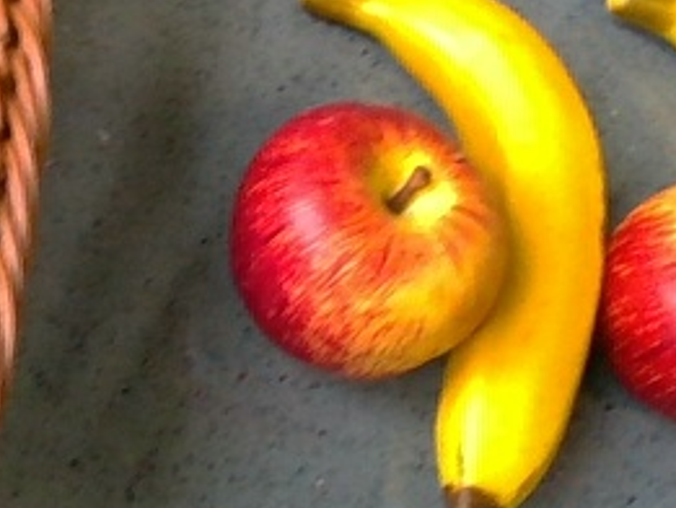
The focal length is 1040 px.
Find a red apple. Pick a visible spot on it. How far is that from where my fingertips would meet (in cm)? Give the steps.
Where the fingertips would meet: at (294, 415), depth ≈ 10.2 cm
Red apple: at (371, 239), depth ≈ 25.1 cm
Ahead = object depth - fingertip depth = 25.1 - 10.2 = 14.9 cm
Right of the fingertips ≈ 3.2 cm
Down from the fingertips ≈ -1.1 cm
Straight-line distance = √(ahead² + right² + down²) = √(14.9² + 3.2² + (-1.1)²) = 15.3 cm
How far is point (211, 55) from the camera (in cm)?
35.0
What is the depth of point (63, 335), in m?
0.289
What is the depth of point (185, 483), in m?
0.277
